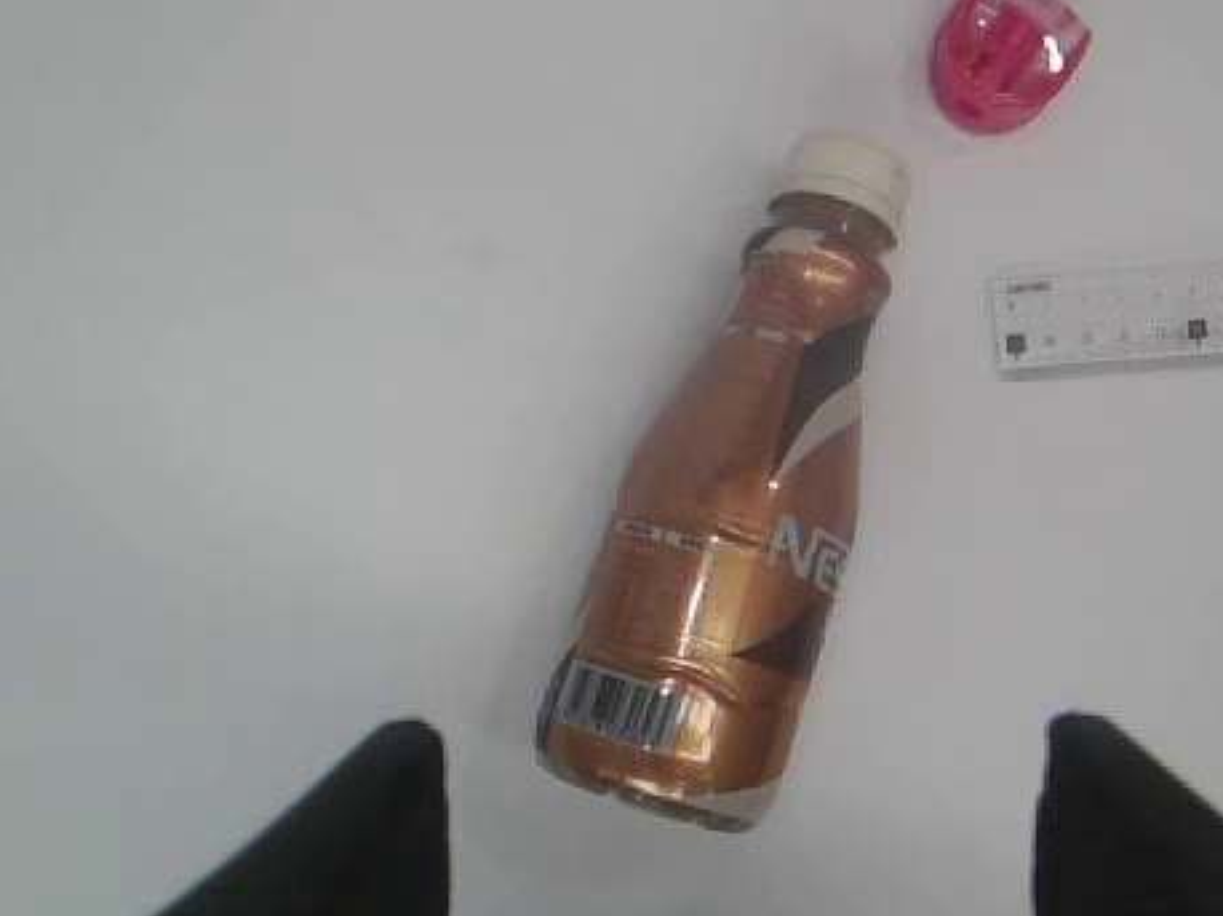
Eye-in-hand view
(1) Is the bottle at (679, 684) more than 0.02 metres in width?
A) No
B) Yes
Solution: B
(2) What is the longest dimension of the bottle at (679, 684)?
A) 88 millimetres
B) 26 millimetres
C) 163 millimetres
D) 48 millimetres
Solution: C
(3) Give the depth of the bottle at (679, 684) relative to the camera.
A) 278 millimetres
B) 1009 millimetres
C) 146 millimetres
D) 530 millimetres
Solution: A
